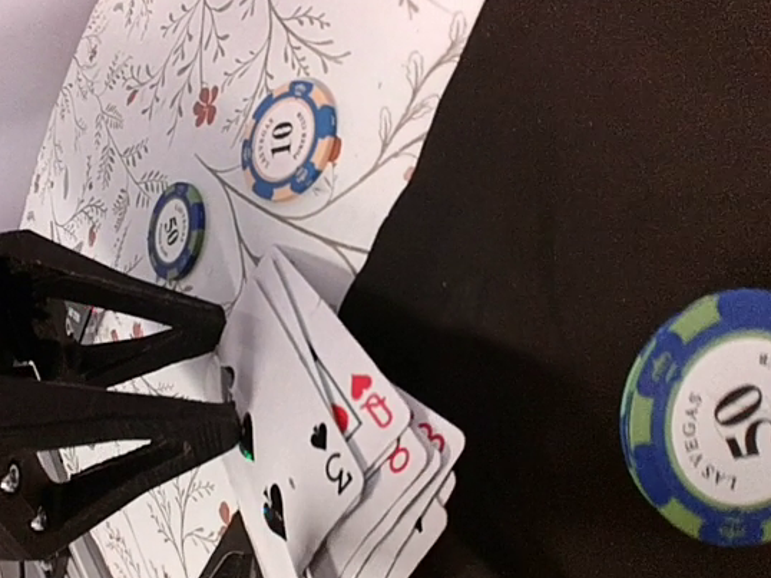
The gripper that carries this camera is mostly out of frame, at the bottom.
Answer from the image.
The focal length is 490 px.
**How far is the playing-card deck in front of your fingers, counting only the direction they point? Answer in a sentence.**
In the pointing direction, the distance still to close between the jaws and the playing-card deck is 1.4 centimetres.

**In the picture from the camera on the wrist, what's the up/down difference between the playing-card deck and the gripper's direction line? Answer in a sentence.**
From the hand camera's perspective, the playing-card deck is offset from the gripper centerline by 1.9 centimetres up.

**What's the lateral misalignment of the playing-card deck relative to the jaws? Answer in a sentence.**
The left-right offset of the playing-card deck with respect to the end effector is 0.4 centimetres to the right.

